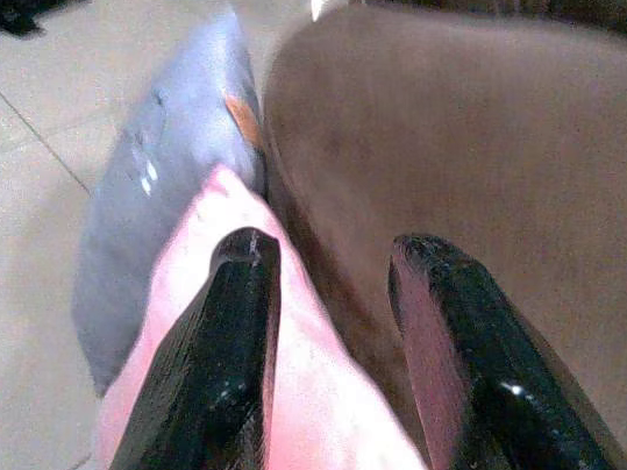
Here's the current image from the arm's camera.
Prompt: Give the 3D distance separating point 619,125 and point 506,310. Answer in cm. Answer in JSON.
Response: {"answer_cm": 33.5}

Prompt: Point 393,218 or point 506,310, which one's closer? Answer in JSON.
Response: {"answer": "point 506,310"}

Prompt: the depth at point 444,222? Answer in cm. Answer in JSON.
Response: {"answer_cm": 28.4}

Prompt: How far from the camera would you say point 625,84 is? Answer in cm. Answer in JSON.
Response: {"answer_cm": 38.5}

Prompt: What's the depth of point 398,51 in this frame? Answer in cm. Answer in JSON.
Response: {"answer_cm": 38.6}

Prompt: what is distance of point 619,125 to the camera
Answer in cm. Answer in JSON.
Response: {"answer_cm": 33.3}

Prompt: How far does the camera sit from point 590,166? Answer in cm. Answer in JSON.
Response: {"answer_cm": 30.0}

